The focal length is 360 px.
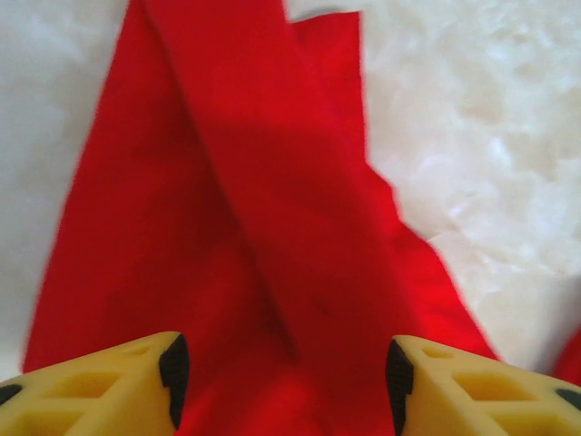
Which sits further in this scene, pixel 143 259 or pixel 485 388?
pixel 143 259

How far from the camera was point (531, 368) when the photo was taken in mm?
168

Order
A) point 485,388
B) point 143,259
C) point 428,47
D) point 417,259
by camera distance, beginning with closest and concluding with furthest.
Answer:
point 485,388, point 143,259, point 417,259, point 428,47

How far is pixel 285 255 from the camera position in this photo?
12.9 centimetres

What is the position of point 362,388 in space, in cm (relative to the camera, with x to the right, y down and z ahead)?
(2.8, 5.9, 12.6)

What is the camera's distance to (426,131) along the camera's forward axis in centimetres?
17.2

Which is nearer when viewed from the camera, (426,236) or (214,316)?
(214,316)

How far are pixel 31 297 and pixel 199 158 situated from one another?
0.244 feet

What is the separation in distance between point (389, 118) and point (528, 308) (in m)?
0.115

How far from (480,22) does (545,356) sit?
17.6 centimetres

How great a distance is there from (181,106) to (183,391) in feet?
0.320

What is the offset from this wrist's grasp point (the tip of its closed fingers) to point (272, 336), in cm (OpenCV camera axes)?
(-0.5, 0.9, 3.9)

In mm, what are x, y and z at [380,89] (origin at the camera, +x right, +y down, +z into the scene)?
(46, -62, 169)

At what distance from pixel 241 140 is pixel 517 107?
0.520ft

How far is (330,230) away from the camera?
125 mm

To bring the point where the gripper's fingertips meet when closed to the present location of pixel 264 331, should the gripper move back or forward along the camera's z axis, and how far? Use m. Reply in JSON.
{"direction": "forward", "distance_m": 0.038}

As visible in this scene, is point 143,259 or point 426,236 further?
point 426,236

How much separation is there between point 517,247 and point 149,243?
0.563 ft

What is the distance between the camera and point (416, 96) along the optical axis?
0.570 ft

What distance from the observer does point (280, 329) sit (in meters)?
0.134

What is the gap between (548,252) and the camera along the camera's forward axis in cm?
18.1

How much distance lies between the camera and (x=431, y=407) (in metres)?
0.069

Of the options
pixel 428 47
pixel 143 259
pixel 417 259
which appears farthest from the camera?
pixel 428 47

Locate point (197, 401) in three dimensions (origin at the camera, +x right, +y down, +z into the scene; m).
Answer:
(-0.030, 0.062, 0.121)

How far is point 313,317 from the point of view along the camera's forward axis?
12.9 cm

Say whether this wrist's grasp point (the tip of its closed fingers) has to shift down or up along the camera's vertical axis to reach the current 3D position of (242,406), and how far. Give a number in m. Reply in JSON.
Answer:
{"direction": "down", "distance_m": 0.031}

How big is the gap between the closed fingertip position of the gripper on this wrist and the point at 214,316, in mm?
43
